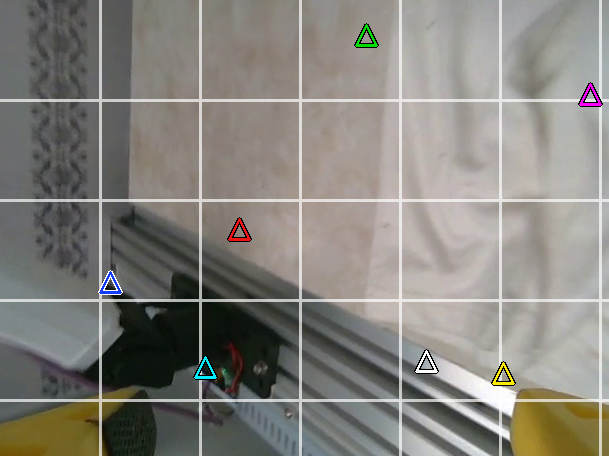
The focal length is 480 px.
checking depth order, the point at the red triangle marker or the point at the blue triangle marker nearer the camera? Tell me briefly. The point at the red triangle marker is in front.
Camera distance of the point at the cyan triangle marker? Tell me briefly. About 0.554 meters.
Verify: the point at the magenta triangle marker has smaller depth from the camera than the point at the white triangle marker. yep
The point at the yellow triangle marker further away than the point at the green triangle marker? nope
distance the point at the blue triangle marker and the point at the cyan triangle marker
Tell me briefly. approx 0.294 meters
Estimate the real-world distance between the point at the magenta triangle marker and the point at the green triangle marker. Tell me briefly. Looks like 0.162 meters.
